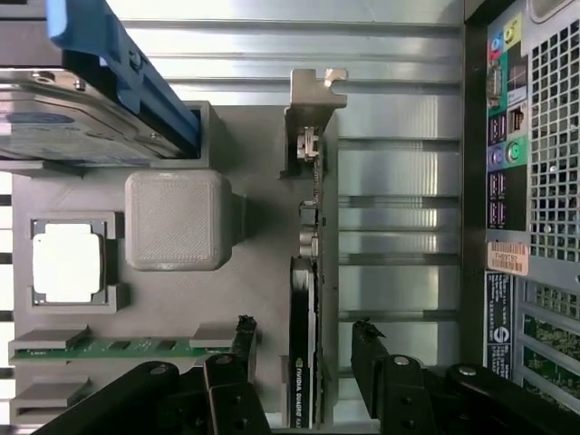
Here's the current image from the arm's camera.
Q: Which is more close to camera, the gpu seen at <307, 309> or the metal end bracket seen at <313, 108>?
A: the metal end bracket
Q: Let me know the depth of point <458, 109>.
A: about 24.4 centimetres
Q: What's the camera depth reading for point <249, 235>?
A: about 23.9 centimetres
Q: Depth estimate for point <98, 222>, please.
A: about 22.4 centimetres
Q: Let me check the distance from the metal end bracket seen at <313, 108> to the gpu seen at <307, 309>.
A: about 9.0 centimetres
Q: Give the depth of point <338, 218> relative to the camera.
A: about 24.4 centimetres
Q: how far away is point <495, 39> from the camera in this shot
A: about 21.9 centimetres
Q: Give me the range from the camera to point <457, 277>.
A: about 24.7 centimetres
